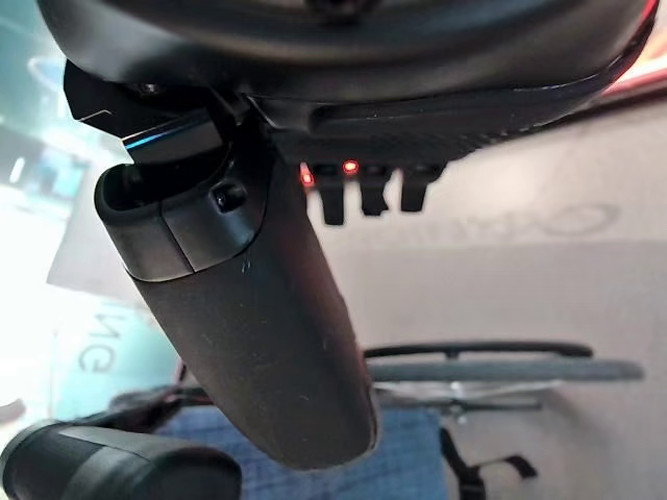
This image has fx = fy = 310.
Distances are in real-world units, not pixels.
What's the distance between the point at (413,152) and the point at (579,57)? Round it.
about 3 cm
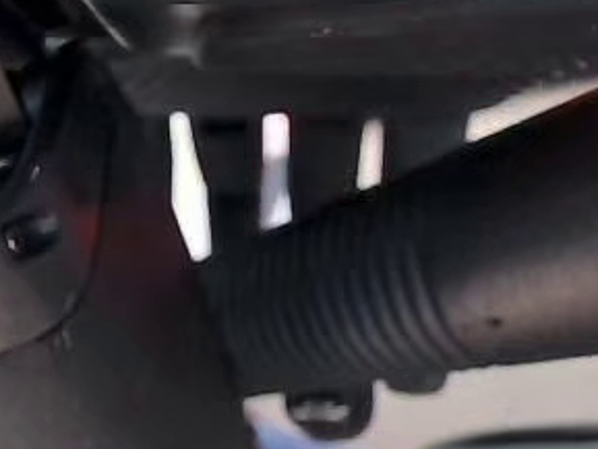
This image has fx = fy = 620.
What's the distance between the point at (276,218) and the point at (77,110)? Round it.
about 6 cm
